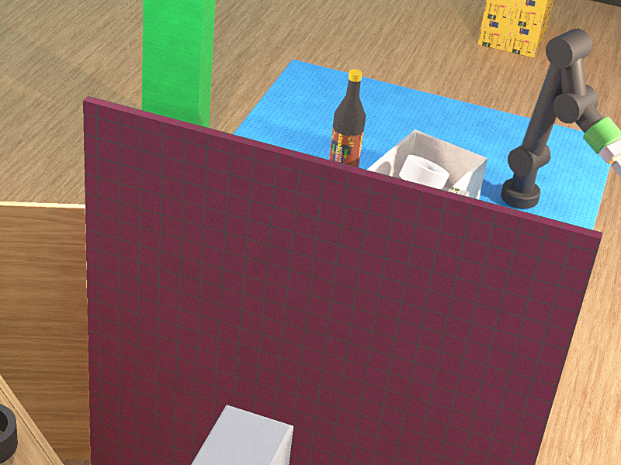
distance from camera to the surface at column 387, row 160? (in metres) Digits only.
Answer:
2.88
Which one is closer to the lens, the surface at column 439, row 87 or the bottle seen at column 348, row 125, in this image?
Answer:
bottle seen at column 348, row 125
distance from camera to the surface at column 50, row 292? (in metres) Digits only.
Answer:
2.70
